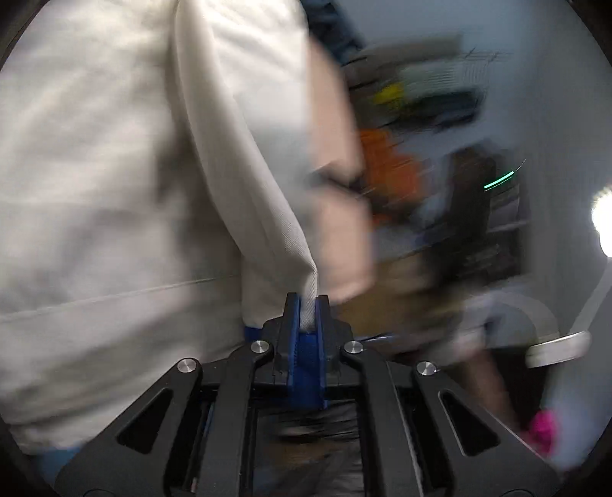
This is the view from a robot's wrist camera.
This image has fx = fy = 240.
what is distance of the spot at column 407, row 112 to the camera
Approx. 209.5 cm
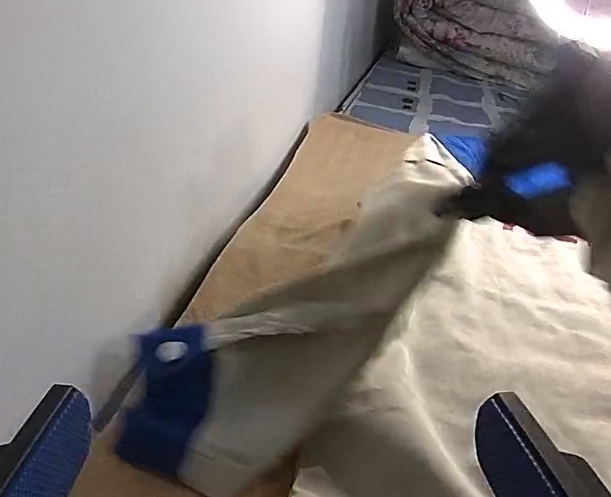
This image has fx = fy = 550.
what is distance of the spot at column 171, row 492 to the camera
Approx. 28.6 cm
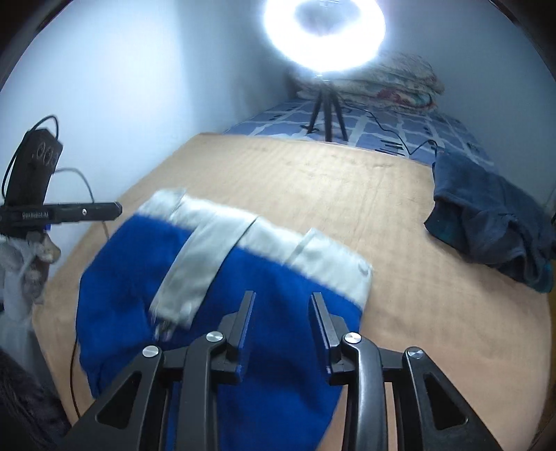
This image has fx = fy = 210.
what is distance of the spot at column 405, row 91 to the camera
Approx. 67.2 cm
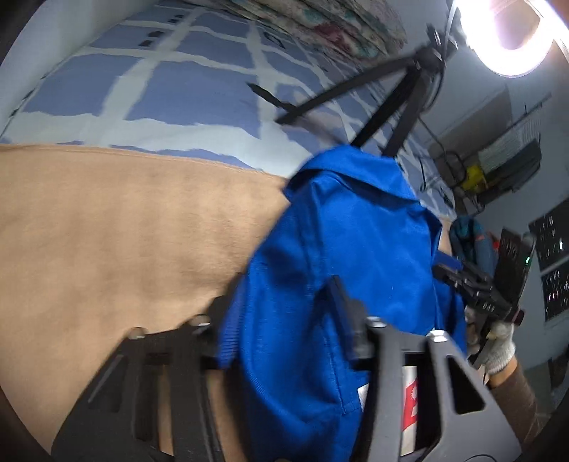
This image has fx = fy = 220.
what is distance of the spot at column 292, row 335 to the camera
Approx. 10.7 cm
